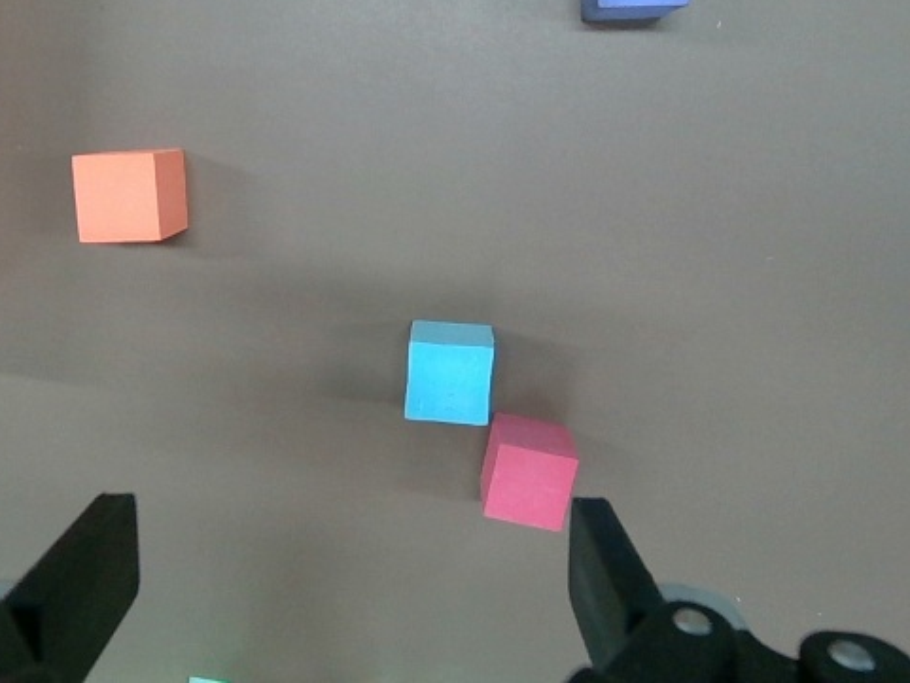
How wide must the gripper open to fit around the red block at (530, 470) in centimeters? Reply in plain English.
Somewhere near 6.5 centimetres.

How far does the camera sit from the red block at (530, 470) in centimeters? Reply in plain English.
Approximately 52.9 centimetres.

